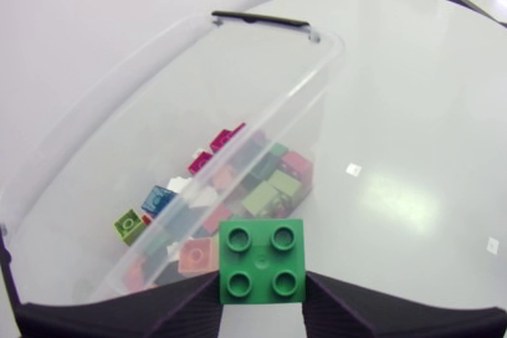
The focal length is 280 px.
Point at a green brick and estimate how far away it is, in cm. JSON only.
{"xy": [261, 247], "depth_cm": 10.3}
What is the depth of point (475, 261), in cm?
23.6
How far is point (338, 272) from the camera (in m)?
0.27
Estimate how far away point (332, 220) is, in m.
0.29
